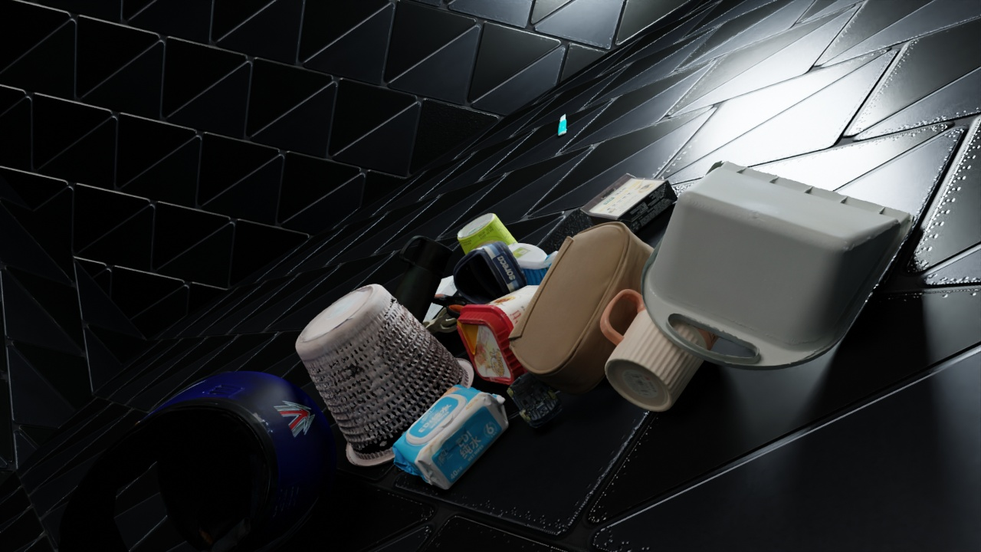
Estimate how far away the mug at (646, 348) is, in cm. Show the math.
Opposite edges: (600, 319), (694, 374)
Real span ≈ 11.5 cm
Apparent span = √((694 − 600)² + (374 − 319)²) = 109 px
Focal length ≈ 700 px
Depth = focal length × real span ÷ apparent span = 700 × 11.5 ÷ 109 = 73.9 cm
